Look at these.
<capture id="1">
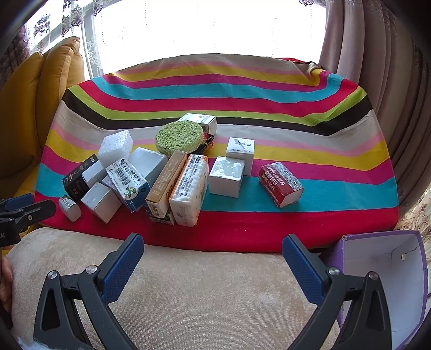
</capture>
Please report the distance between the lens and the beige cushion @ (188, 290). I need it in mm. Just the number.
137
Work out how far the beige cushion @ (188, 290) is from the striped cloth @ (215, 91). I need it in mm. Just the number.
507
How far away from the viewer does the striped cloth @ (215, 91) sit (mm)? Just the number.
454
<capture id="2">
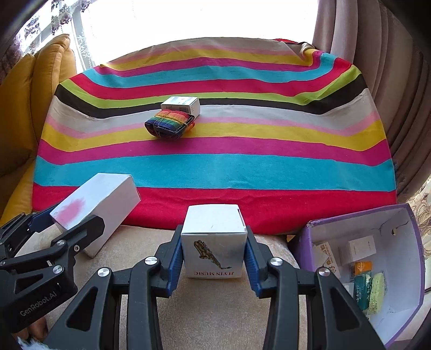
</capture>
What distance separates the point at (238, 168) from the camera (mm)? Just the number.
226
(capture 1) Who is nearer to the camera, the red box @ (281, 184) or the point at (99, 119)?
red box @ (281, 184)
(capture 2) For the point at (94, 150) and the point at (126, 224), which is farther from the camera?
point at (94, 150)
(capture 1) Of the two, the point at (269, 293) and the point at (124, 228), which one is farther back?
point at (124, 228)
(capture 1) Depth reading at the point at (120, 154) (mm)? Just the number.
202
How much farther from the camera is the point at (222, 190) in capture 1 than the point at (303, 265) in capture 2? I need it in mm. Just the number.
64
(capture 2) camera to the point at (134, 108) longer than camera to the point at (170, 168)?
yes
